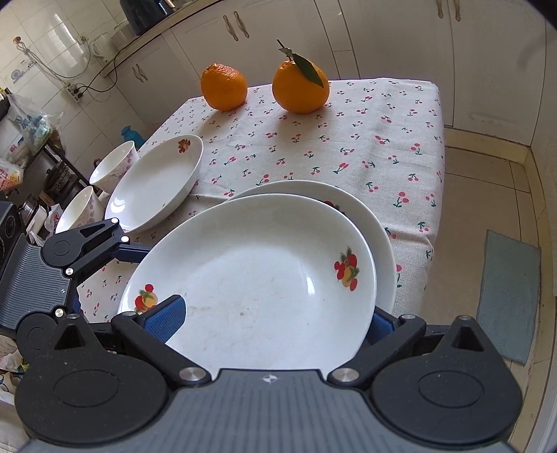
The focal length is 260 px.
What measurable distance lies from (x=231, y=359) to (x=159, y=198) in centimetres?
27.8

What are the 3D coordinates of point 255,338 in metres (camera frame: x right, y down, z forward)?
(-0.009, 0.060, 0.150)

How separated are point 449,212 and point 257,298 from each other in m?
0.848

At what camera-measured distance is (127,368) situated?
5.3 cm

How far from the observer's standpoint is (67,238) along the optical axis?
183 millimetres

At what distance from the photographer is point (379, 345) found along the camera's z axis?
0.224 ft

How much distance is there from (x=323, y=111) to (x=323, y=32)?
72.2cm

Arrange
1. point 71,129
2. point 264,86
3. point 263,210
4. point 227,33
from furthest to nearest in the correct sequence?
point 71,129 > point 227,33 > point 264,86 > point 263,210

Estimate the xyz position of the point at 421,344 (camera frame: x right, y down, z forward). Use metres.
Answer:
(0.054, 0.037, 0.075)

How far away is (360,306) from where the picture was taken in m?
0.115

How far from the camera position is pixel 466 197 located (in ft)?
2.366

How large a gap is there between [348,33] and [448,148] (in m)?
0.611

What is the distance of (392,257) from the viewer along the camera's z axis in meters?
0.140

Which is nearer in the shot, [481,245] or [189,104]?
[189,104]

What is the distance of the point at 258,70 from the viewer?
39.60 inches

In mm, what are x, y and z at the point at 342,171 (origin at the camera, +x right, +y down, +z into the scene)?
(73, -68, 250)

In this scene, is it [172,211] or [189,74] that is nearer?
[172,211]

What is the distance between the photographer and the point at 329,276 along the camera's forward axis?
147mm

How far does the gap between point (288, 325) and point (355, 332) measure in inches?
2.02

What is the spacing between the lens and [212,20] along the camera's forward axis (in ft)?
2.686

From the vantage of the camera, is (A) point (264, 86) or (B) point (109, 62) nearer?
(A) point (264, 86)

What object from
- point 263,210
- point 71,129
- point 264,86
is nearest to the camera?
point 263,210

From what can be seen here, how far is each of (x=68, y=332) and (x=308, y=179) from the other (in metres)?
0.243
